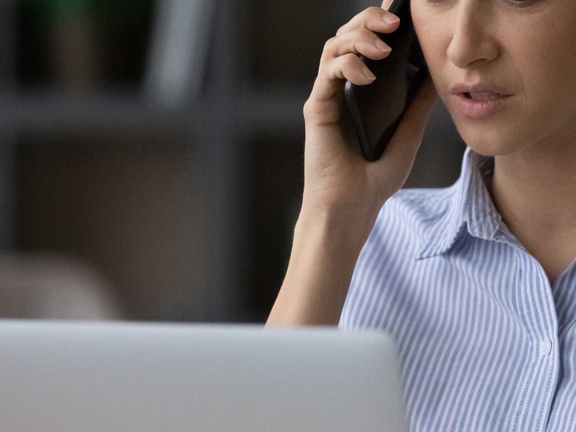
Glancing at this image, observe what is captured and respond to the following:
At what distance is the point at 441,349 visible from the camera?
301 centimetres

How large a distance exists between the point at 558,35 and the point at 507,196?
1.25ft

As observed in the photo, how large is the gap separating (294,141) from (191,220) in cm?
38

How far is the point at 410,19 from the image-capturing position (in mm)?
3155

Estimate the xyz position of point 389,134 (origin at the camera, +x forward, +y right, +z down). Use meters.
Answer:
(3.22, 0.10, -0.08)

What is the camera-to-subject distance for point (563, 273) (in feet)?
9.83

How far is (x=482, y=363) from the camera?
2954mm

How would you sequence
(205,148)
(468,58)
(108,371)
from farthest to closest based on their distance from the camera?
(205,148), (468,58), (108,371)

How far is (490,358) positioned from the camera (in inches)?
116

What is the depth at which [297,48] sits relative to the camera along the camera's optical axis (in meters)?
7.44

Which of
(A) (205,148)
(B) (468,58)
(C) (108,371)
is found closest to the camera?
(C) (108,371)

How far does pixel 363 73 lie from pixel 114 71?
13.6 ft

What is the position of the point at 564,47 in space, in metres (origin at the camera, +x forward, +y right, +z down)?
(2.81, 0.25, -0.15)

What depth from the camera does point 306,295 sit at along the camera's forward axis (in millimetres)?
3003

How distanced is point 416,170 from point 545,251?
12.9 ft

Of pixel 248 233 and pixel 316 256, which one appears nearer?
pixel 316 256

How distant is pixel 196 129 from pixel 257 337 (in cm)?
508

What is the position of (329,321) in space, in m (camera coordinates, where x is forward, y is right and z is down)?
(3.00, 0.04, 0.10)

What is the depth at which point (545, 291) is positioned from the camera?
2.95 metres

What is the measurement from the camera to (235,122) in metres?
6.93

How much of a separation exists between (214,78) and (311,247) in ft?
12.9

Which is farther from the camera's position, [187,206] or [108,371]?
[187,206]

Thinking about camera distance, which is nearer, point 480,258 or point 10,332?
point 10,332
